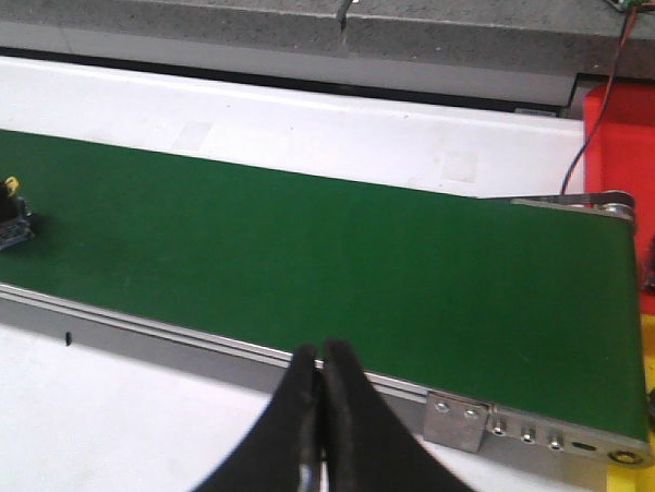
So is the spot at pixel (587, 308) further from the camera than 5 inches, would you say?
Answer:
Yes.
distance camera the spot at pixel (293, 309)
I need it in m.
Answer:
Approx. 0.335 metres.
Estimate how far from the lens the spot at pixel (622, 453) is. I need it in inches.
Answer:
Approx. 10.9 inches.
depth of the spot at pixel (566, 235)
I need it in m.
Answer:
Approx. 0.353 metres.
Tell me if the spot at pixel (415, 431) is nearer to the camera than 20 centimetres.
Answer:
No.
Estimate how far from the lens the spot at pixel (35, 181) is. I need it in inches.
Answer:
Approx. 17.1 inches.
